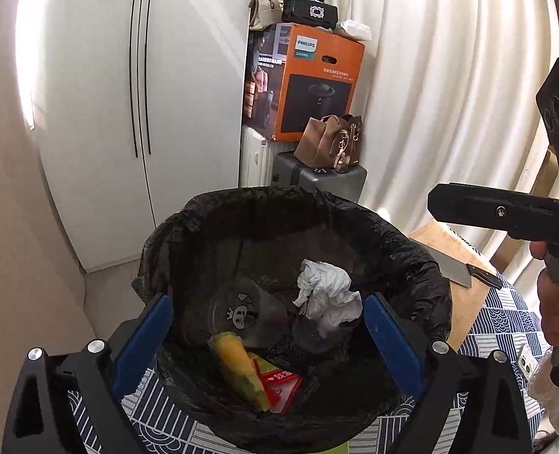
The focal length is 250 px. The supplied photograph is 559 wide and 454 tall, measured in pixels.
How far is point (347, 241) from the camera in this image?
0.941ft

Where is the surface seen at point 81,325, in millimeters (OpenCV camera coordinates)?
(-875, 444, 775)

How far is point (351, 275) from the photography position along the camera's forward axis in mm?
287

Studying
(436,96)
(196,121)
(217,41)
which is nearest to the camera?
(436,96)

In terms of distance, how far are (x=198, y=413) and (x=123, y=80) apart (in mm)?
1093

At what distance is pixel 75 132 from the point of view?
70.7 cm

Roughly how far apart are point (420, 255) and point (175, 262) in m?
0.217

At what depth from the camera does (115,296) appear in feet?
3.491

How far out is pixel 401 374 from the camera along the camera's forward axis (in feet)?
0.230

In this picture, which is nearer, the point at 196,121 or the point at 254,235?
the point at 254,235

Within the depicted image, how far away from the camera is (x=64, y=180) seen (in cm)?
78.1

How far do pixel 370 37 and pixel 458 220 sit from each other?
1.160m

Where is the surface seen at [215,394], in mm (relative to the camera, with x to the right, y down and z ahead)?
(-33, 91, 108)

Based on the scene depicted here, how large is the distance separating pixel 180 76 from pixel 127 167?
47.2 centimetres

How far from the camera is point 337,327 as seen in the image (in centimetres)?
26.2

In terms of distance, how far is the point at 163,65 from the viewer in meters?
0.780

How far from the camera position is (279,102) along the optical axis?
2.987 feet

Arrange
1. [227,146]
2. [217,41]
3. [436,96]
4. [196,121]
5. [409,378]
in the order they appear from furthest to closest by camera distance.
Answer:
[227,146] → [196,121] → [217,41] → [436,96] → [409,378]

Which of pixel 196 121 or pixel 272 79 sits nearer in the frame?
pixel 272 79

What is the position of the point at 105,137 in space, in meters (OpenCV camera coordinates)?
(-0.735, -0.382, 0.812)

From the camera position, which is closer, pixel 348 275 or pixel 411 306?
pixel 411 306

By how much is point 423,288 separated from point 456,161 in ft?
2.800

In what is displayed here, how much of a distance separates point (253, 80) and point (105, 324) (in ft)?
4.569
